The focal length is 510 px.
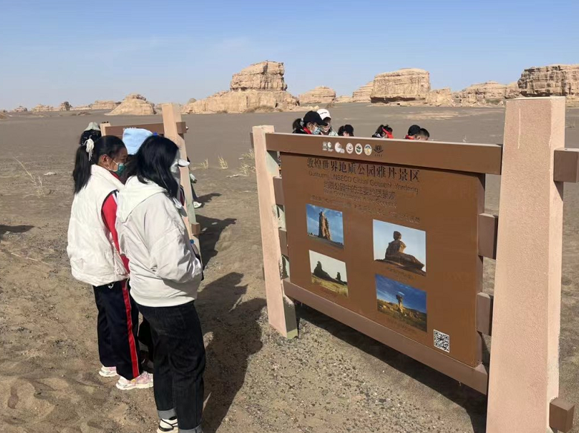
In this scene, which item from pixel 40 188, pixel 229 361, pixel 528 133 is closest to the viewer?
pixel 528 133

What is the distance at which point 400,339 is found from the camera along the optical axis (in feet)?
11.5

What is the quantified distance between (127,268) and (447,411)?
2496mm

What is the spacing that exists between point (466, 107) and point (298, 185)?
2317 inches

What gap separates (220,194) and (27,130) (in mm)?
32527

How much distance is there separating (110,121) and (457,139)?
35.9 m

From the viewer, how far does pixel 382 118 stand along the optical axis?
147 ft

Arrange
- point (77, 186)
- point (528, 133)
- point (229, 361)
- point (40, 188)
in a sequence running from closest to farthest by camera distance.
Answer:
point (528, 133)
point (77, 186)
point (229, 361)
point (40, 188)

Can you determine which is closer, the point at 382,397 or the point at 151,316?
the point at 151,316

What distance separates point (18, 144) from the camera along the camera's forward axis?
1056 inches

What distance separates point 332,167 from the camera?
3838mm

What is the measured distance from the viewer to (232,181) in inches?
560

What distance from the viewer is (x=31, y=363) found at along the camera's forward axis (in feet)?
13.1

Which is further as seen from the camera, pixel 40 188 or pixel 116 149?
pixel 40 188

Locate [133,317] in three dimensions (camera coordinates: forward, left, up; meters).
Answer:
(3.71, 1.13, -0.74)

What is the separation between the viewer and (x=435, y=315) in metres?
3.20

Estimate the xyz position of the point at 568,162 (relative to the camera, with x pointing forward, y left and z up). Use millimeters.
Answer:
(2374, -1278, 249)

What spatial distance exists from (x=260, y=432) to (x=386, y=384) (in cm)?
114

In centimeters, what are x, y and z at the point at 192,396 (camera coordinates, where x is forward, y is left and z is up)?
(303, 58, -108)

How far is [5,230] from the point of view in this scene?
786cm

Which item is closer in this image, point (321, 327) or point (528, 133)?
point (528, 133)

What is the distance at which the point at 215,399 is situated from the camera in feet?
12.6

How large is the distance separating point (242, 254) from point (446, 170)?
4.90 metres
